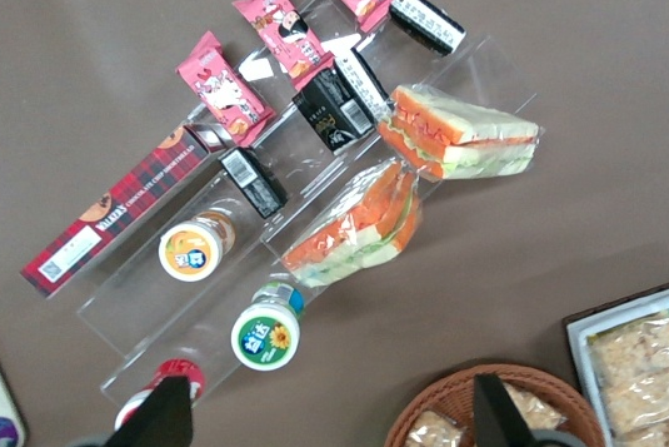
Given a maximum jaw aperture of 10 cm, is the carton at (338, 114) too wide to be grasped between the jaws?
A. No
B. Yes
A
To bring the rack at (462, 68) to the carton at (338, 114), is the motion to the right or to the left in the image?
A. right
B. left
B
